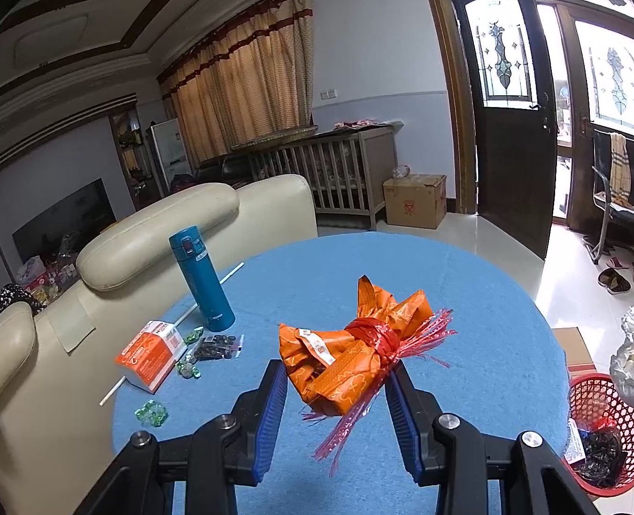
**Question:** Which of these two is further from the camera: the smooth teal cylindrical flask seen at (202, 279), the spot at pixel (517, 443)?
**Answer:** The smooth teal cylindrical flask seen at (202, 279).

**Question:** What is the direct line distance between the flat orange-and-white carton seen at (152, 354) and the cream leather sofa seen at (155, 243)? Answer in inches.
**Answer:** Approx. 12.1 in.

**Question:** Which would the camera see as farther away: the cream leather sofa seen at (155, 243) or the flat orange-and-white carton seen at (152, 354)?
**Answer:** The cream leather sofa.

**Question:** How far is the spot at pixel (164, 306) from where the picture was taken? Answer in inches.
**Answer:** Approx. 26.8 in.

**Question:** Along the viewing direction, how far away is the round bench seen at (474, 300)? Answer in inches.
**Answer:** Approx. 18.5 in.

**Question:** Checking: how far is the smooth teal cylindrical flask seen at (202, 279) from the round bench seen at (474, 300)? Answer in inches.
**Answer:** Approx. 19.7 in.

